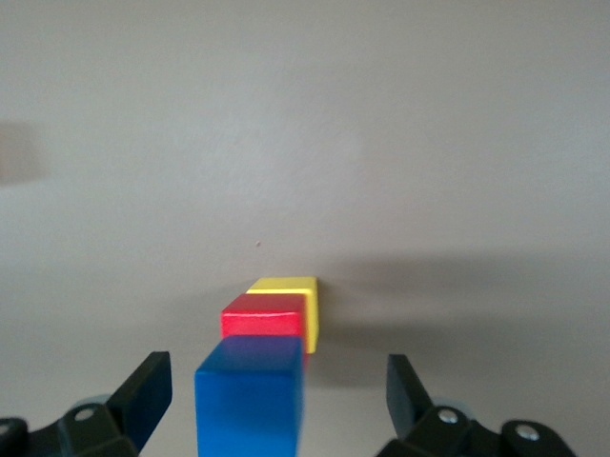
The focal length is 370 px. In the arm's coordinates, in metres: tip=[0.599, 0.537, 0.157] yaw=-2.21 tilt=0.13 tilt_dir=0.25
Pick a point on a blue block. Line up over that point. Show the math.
Blue block: at (249, 383)
Going straight down, the gripper lands at: (298, 326)
Offset right in the picture: about -0.017 m
Offset up in the picture: about -0.012 m
Picture right, in the arm's axes = (cos(yaw), sin(yaw)) = (cos(-2.21), sin(-2.21)) = (-0.597, -0.803)
Picture up, in the arm's axes = (-sin(yaw), cos(yaw)) = (0.803, -0.597)
Move = offset right * picture right + offset up * picture up = -0.017 * (-0.597, -0.803) + (-0.012) * (0.803, -0.597) = (0.001, 0.021) m
New position = tip + move = (0.599, 0.537) + (0.001, 0.021) = (0.600, 0.558) m
Length of the move = sqrt(0.001^2 + 0.021^2) = 0.021 m
Lined up to begin with (within 0.02 m)? 0.021 >= 0.02, so no
